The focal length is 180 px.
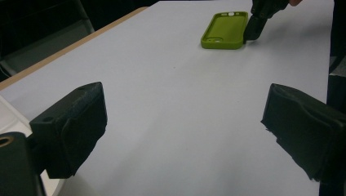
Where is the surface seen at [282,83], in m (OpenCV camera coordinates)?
(0.146, -0.019, 0.235)

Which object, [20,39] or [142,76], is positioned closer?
[142,76]

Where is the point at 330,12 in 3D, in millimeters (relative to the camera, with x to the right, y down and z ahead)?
(330, -180, 370)

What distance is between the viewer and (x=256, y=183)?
0.493 feet

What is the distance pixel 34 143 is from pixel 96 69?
0.31 m

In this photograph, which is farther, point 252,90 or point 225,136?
point 252,90

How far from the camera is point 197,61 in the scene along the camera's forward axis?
1.009ft

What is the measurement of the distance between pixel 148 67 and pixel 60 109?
260 mm

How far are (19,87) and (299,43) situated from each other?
0.53 metres

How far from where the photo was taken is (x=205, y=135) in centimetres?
19.5

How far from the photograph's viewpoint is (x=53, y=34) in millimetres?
1572

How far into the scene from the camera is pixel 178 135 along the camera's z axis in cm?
20.0

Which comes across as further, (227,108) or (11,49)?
(11,49)

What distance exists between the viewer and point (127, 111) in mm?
243

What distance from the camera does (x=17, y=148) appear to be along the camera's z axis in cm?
5.6

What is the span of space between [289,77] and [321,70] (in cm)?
4.5

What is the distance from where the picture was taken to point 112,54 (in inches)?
15.16

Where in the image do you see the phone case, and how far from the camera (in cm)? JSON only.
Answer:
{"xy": [226, 28], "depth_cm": 38.4}
